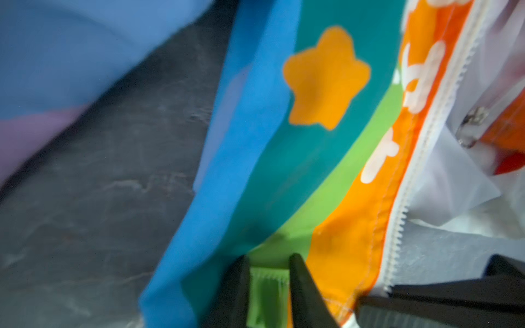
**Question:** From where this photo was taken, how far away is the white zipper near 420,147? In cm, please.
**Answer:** The white zipper near 420,147 has a depth from the camera of 10.1 centimetres.

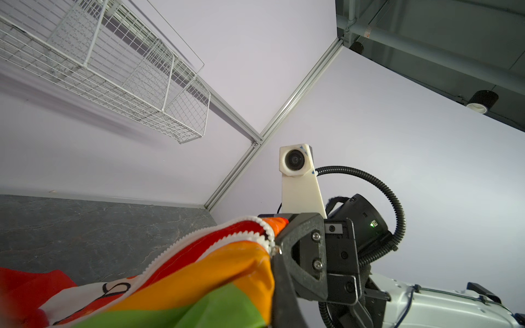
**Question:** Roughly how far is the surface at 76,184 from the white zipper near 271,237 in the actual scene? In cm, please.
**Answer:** The surface at 76,184 and the white zipper near 271,237 sit about 57.5 centimetres from each other.

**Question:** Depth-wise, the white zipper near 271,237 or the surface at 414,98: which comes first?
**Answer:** Between the surface at 414,98 and the white zipper near 271,237, the nearer to the camera turns out to be the white zipper near 271,237.

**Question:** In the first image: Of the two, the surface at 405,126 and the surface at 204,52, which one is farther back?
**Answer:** Between the surface at 204,52 and the surface at 405,126, the one that lies farther from the camera is the surface at 405,126.

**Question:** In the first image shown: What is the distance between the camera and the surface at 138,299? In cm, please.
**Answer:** Along the camera's viewing axis, the surface at 138,299 is 8.6 centimetres out.

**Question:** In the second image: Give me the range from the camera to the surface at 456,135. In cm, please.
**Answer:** The image puts the surface at 456,135 at a depth of 61.5 centimetres.

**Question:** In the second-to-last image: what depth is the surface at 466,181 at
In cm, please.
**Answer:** From where the picture was taken, the surface at 466,181 is about 13.4 centimetres away.

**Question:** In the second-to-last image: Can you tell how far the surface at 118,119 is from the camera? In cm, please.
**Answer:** Looking through the camera, the surface at 118,119 is about 7.0 centimetres away.

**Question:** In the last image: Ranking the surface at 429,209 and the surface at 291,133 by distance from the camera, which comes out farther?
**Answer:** As for the surface at 429,209 and the surface at 291,133, the farther away is the surface at 291,133.

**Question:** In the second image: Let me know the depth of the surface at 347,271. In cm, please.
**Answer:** The camera is separated from the surface at 347,271 by 13.7 centimetres.

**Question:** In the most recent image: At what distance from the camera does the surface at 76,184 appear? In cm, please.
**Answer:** Judging by eye, the surface at 76,184 is 44.2 centimetres from the camera.

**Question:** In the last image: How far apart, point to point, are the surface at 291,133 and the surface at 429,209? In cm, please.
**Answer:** The distance of the surface at 291,133 from the surface at 429,209 is about 53.8 centimetres.

